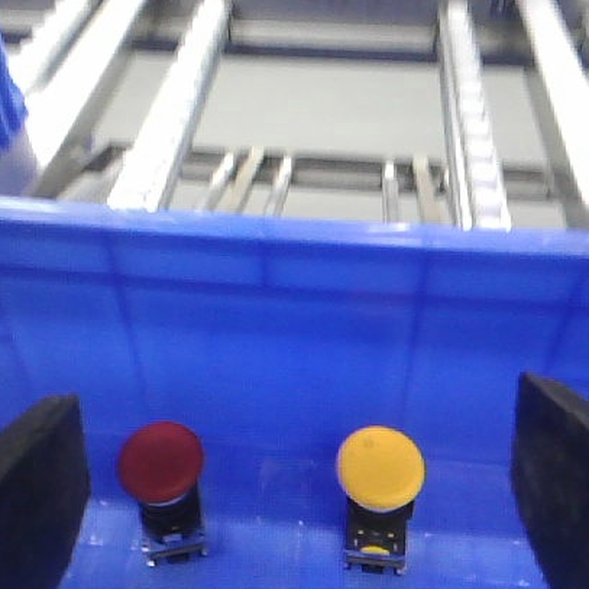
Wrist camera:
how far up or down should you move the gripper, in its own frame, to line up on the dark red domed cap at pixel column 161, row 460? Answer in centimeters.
The gripper should go 13 centimeters down.
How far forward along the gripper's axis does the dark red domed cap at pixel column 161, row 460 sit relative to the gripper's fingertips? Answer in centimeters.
Estimated 17 centimeters.
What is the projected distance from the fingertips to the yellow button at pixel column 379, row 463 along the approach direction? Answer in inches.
Looks like 6 inches.
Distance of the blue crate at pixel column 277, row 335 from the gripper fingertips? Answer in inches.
The blue crate at pixel column 277, row 335 is 9 inches away.
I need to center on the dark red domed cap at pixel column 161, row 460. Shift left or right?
Left, I think.
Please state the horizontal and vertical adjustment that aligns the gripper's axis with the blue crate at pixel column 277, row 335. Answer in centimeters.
In the tool frame, pointing the fingers straight at the blue crate at pixel column 277, row 335 calls for a shift of 1 centimeter to the left and 9 centimeters down.
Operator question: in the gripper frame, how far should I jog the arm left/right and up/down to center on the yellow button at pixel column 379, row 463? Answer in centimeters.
Move the gripper 4 centimeters to the right and 13 centimeters down.
